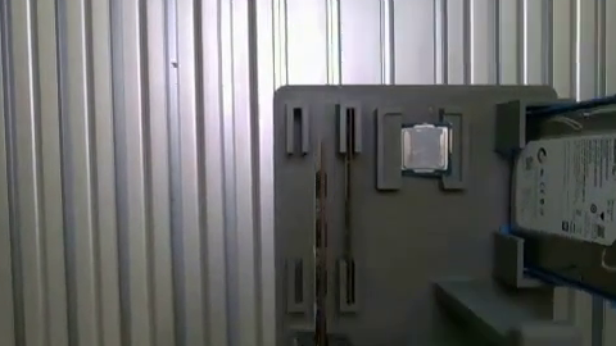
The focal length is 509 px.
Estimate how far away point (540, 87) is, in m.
0.366
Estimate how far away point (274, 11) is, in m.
0.367
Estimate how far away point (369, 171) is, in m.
0.364
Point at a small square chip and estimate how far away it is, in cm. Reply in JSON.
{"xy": [425, 147], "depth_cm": 35.7}
